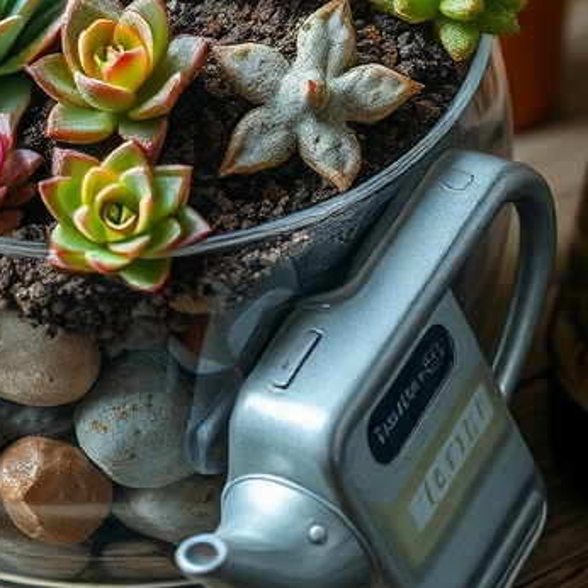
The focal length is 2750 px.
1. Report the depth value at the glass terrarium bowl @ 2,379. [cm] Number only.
80.8
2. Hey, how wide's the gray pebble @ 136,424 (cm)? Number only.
4.0
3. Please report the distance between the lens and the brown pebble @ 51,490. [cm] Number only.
82.5
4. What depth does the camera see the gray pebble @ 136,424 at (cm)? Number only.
81.1
